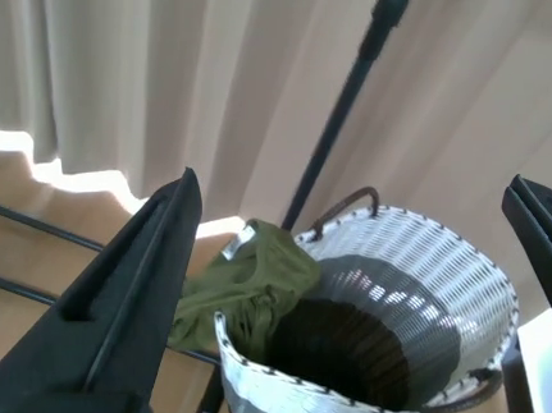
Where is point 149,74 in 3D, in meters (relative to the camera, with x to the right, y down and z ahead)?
(-0.242, -0.256, 0.848)

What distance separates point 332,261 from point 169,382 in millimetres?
393

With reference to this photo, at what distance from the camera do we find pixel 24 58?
90.6 cm

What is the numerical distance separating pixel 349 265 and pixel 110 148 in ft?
2.108

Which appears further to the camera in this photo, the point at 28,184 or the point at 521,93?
the point at 28,184

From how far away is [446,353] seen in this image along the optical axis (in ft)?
2.480

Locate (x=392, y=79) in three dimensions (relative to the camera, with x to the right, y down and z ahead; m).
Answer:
(0.231, -0.250, 0.806)

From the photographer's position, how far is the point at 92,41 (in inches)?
33.40

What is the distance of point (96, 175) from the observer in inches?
42.67

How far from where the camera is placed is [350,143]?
3.009 ft

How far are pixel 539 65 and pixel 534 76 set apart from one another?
19 millimetres

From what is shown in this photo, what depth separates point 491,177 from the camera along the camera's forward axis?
86.2 centimetres

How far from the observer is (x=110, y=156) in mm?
1070

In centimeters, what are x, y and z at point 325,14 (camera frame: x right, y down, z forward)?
(8.8, -33.4, 72.4)

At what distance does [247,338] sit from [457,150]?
1.982 feet

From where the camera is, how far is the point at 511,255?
94.4cm

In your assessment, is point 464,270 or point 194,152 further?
point 194,152

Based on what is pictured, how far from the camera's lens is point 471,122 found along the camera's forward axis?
81.7 cm

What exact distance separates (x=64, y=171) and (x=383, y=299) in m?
0.803

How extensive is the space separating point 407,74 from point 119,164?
71.5 cm
